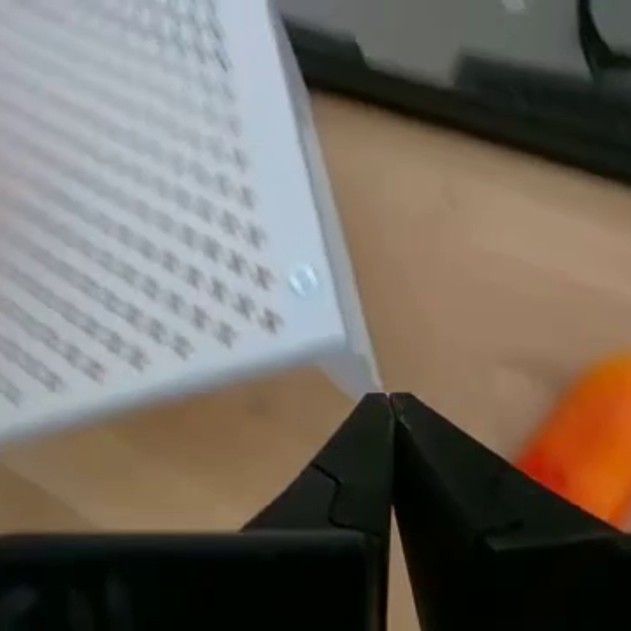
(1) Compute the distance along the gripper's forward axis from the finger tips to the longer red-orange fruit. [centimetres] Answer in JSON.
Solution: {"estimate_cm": 11.8}
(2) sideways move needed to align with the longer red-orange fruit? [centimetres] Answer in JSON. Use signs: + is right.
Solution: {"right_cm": 10.8}
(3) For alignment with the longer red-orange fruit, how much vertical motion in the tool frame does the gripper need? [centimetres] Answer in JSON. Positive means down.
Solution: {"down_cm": 8.4}
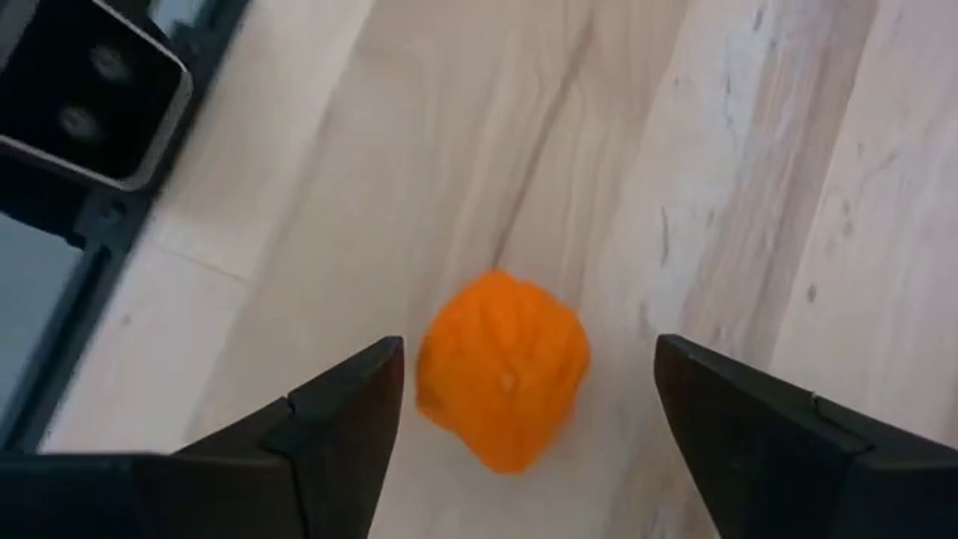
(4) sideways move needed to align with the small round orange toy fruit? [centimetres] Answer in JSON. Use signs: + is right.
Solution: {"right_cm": -0.6}
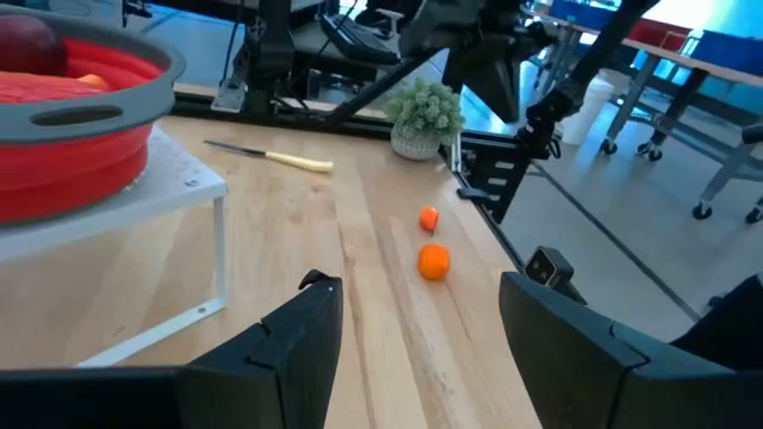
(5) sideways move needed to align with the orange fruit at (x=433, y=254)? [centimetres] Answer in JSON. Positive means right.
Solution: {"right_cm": 4.6}
